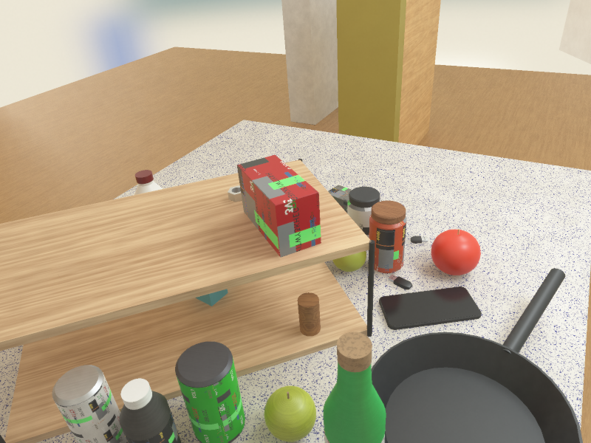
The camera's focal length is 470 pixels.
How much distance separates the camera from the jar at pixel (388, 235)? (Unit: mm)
778 mm.
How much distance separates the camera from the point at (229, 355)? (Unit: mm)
539 mm.
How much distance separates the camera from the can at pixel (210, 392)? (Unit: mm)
516 mm.
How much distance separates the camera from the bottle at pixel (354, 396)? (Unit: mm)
411 mm.
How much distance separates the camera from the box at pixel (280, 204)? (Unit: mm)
561 mm.
